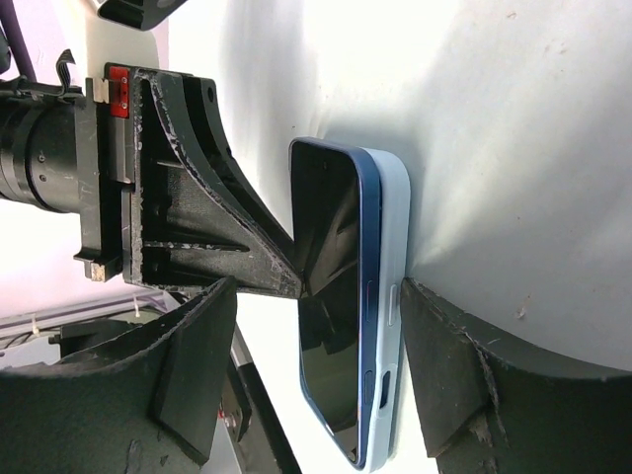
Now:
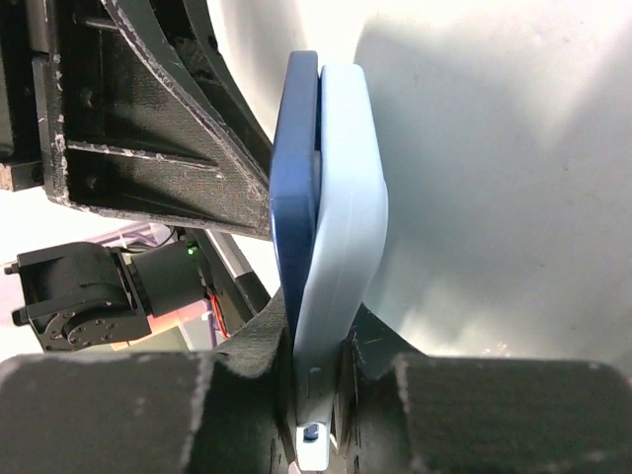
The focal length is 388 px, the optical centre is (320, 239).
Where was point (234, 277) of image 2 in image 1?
[237, 366]
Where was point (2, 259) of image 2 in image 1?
[29, 309]
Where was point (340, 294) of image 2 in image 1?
moved
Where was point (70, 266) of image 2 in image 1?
[104, 340]
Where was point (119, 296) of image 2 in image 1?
hidden
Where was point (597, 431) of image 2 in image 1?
on the gripper
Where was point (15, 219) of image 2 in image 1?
[50, 275]
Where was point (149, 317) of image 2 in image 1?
hidden
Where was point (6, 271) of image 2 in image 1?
[52, 339]
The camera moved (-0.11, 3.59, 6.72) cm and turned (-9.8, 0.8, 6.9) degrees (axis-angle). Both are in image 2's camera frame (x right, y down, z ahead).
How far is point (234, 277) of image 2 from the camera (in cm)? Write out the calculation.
In image 1: (237, 366)
Lens distortion: small
Corrected for the turn = (237, 366) rotated by (9.8, -0.8, -6.9) degrees = (246, 305)
Shift in y = 305 - 277 = 28 px
Pixels from centre = 305 - 239 = 66 px
Depth = (focal length * move down - pixels from centre * move ahead) / shift = (388 * 3.59 - 66 * 6.72) / 28 = (1392.92 - 443.52) / 28 = 949.4 / 28 = 33.9 cm
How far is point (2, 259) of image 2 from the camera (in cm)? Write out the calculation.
In image 1: (29, 309)
Lens distortion: small
Corrected for the turn = (29, 309) rotated by (9.8, -0.8, -6.9) degrees = (34, 277)
Shift in x = 34 - 2 = 32 px
Pixels from centre = 34 - 320 = -286 px
Depth = (focal length * move right - pixels from centre * move ahead) / shift = (388 * (-0.11) - (-286) * 6.72) / 32 = (-42.68 - (-1921.92)) / 32 = 1879.24 / 32 = 58.7 cm
